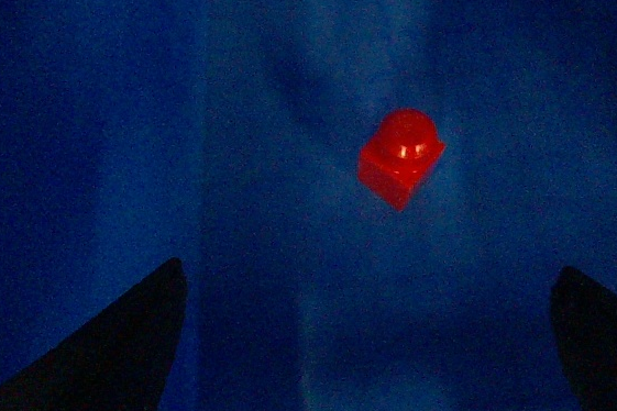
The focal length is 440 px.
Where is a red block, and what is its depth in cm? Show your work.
Position in the image: (397, 160)
Edge pixels: (375, 135), (428, 175)
Size in the image = √((428 - 375)² + (175 - 135)²) = 66 px
Physical size ≈ 3.4 cm
Distance = focal length · physical size / size in the image = 440 · 3.4 / 66 = 22.7 cm
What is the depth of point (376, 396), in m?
0.222
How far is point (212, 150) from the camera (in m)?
0.273
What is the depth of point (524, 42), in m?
0.298
